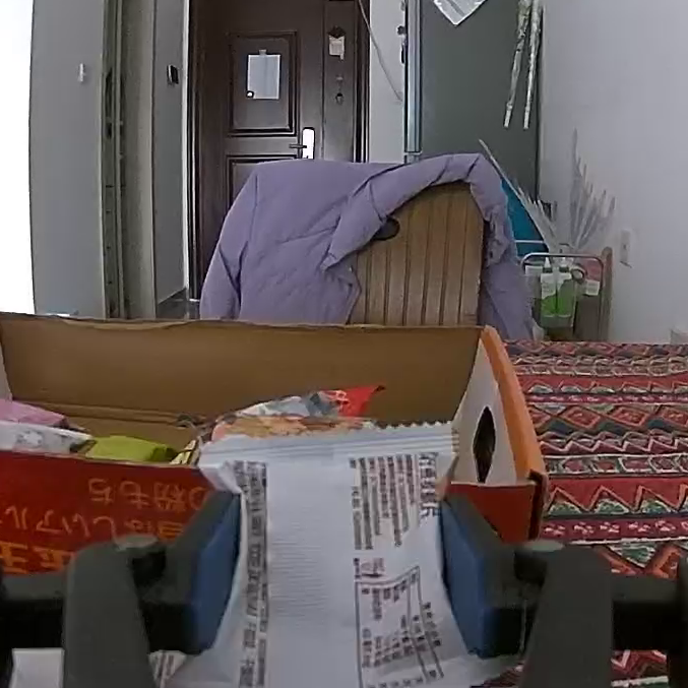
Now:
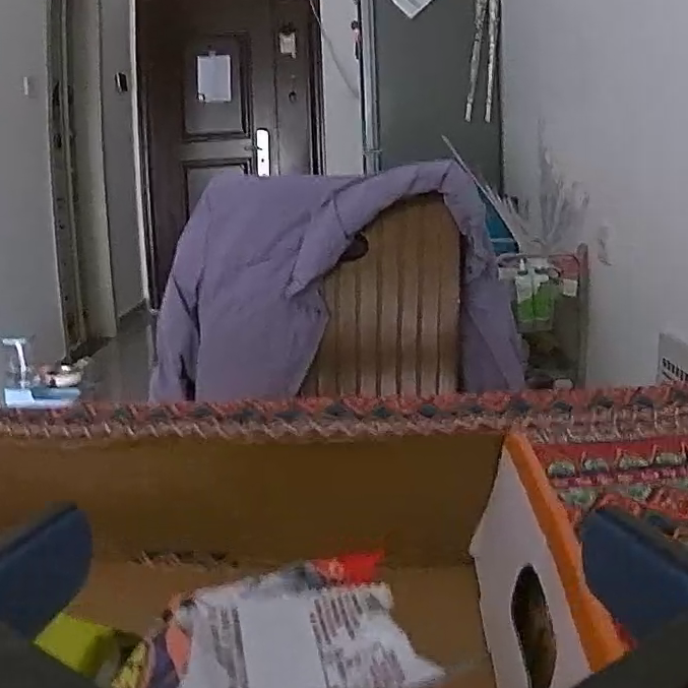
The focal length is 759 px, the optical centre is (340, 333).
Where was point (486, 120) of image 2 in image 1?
[524, 127]
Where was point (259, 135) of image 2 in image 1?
[305, 134]
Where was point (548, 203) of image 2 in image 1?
[577, 210]
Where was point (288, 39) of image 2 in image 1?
[337, 41]
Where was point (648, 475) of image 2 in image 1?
[614, 398]
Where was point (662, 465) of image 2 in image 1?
[627, 393]
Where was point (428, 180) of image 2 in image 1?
[456, 170]
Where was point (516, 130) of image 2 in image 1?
[551, 138]
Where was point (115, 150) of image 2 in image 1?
[163, 141]
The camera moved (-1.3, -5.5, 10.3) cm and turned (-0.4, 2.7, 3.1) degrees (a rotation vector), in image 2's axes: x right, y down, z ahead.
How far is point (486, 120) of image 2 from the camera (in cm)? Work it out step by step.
In image 1: (524, 127)
Lens distortion: too large to triangulate
Depth ≈ 290.6 cm
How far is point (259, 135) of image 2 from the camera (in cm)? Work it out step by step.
In image 1: (305, 134)
Lens distortion: small
Without the rotation = (305, 134) rotated by (0.4, -2.7, -3.1) degrees = (258, 131)
Shift in y = 131 - 135 = -4 px, too small to triangulate
Depth ≈ 457.3 cm
